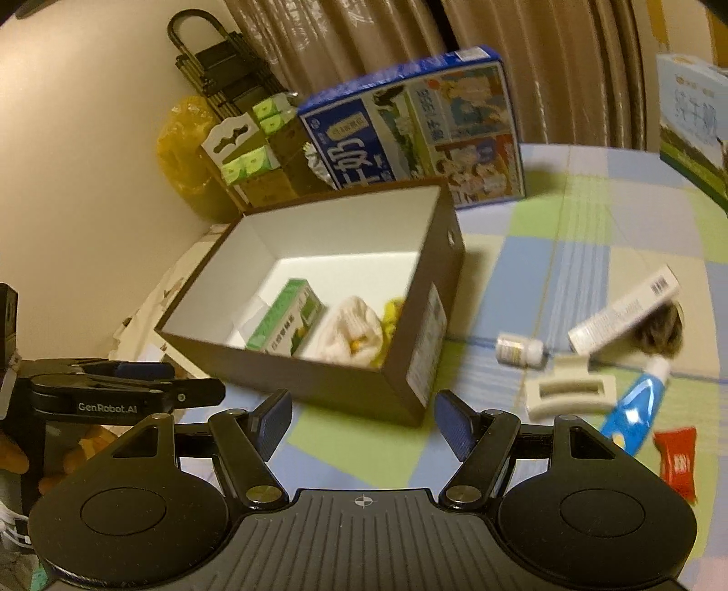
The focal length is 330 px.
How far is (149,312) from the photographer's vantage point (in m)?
1.385

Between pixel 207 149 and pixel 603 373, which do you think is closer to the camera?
pixel 603 373

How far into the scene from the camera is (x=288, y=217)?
49.8 cm

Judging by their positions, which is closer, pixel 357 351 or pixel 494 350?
pixel 494 350

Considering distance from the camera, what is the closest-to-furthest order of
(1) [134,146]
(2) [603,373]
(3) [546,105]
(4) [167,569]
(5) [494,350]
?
(4) [167,569] < (2) [603,373] < (5) [494,350] < (3) [546,105] < (1) [134,146]

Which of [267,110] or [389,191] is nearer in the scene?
[389,191]

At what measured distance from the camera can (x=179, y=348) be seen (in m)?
0.408

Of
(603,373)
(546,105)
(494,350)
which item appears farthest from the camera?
(546,105)

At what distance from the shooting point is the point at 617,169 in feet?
1.384

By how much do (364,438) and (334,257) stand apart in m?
0.306

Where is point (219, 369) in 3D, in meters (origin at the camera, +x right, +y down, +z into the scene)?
(-0.186, 0.072, 0.408)

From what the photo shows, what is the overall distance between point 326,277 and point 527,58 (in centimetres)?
129.8

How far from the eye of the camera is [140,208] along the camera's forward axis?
1359 millimetres

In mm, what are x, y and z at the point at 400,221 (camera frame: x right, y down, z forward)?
(48, -120, 433)

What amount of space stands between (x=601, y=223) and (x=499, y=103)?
211 mm

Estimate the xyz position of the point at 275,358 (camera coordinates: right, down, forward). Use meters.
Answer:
(-0.075, 0.038, 0.283)

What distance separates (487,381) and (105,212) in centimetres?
170.2

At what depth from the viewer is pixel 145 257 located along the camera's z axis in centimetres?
144.9

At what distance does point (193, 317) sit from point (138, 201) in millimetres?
1346

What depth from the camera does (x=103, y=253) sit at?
125.5 cm

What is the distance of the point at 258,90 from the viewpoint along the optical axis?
5.282 feet

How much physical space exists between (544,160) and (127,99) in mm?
1780

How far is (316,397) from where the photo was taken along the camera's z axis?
1.118 feet
